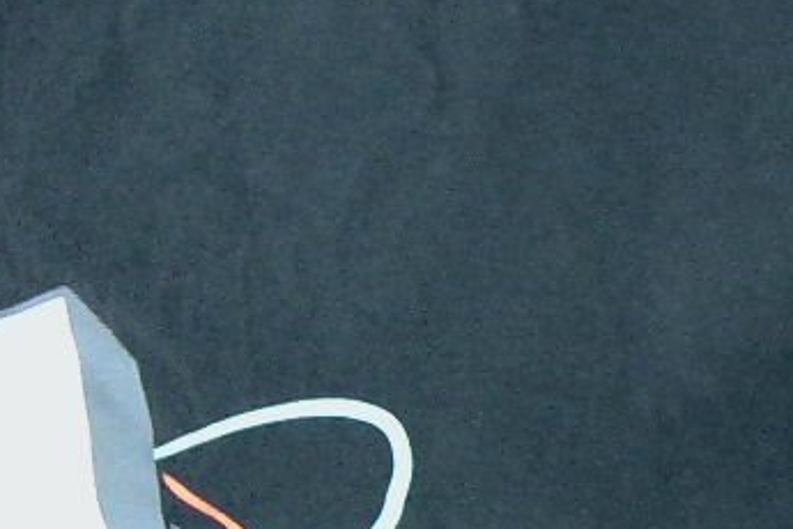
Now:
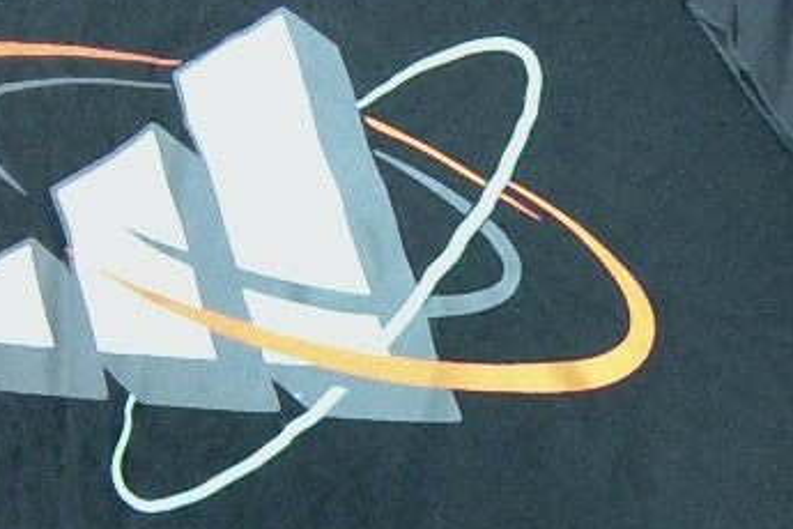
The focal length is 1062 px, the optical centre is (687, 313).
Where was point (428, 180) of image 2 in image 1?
out of view
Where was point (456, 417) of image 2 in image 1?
out of view
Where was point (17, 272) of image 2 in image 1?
out of view
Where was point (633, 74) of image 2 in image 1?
[536, 494]
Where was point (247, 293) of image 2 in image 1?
out of view
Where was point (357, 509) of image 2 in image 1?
out of view
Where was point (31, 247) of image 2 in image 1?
out of view
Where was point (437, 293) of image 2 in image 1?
out of view
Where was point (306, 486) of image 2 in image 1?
out of view
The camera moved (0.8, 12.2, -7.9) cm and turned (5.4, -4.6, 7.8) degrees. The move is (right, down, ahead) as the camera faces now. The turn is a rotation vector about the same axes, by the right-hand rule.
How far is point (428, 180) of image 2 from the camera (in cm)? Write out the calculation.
Match in image 1: out of view, so can't triangulate
Estimated depth ≈ 29.5 cm
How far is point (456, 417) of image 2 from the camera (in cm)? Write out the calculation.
Match in image 1: out of view, so can't triangulate
Estimated depth ≈ 28.6 cm
